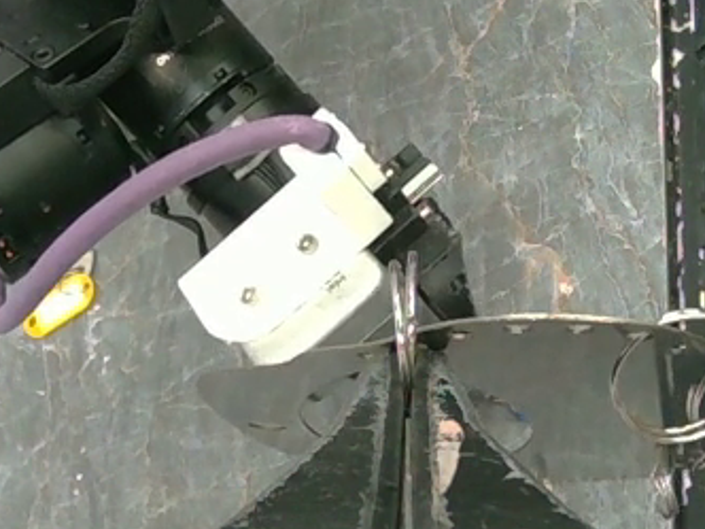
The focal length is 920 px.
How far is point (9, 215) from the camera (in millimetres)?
282

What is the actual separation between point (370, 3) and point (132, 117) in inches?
9.00

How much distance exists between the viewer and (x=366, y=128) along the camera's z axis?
46.7 centimetres

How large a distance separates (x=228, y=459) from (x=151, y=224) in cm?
14.3

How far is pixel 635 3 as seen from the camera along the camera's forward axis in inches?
16.67

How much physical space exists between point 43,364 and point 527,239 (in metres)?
0.272

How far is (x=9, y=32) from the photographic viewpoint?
0.283 m

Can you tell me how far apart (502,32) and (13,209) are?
26.2cm

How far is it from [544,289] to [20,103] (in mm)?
226

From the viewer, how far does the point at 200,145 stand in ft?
0.894

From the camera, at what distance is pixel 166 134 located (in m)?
0.301

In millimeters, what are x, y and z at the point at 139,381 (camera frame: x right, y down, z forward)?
(-107, 59, 477)

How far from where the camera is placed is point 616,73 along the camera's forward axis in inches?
16.36

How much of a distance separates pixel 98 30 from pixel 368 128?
20.6cm

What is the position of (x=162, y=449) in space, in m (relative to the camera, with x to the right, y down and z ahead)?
(-0.092, 0.090, 0.457)

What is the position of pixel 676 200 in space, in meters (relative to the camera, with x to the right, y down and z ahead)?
(0.140, -0.027, 0.385)

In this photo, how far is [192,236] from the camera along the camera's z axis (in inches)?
19.46

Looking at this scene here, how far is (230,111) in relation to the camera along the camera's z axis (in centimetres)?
30.0
